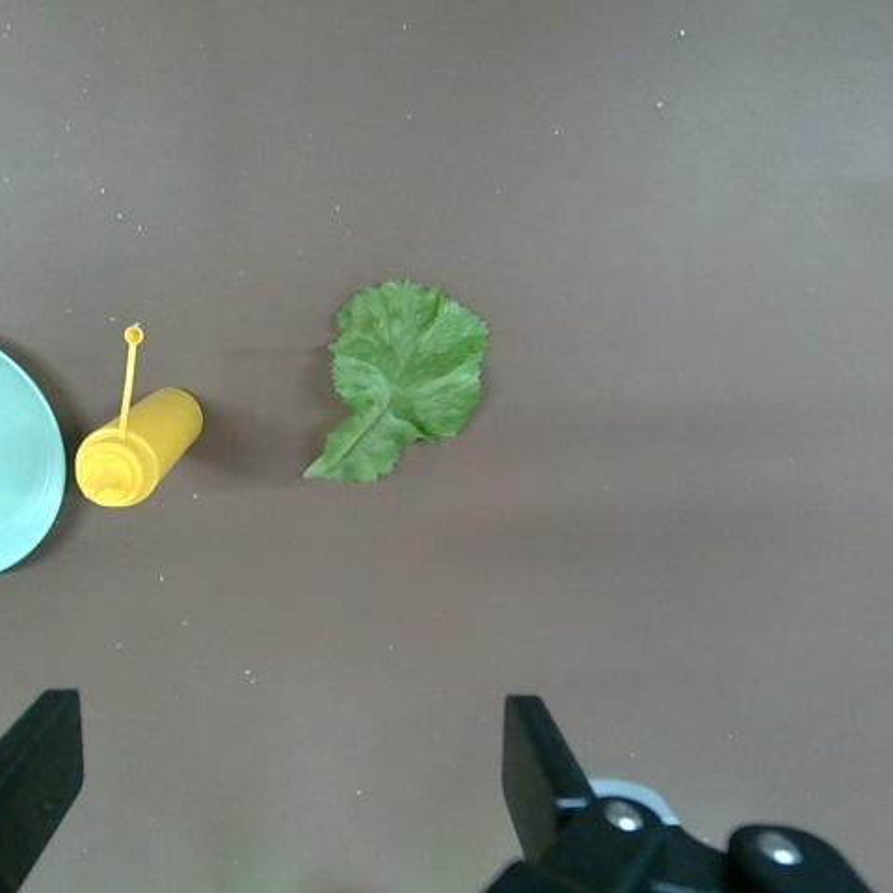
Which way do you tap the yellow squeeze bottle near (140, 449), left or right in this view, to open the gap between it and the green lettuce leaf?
left
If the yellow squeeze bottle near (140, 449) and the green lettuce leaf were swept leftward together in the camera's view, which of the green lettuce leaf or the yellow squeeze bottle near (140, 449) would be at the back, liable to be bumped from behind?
the green lettuce leaf
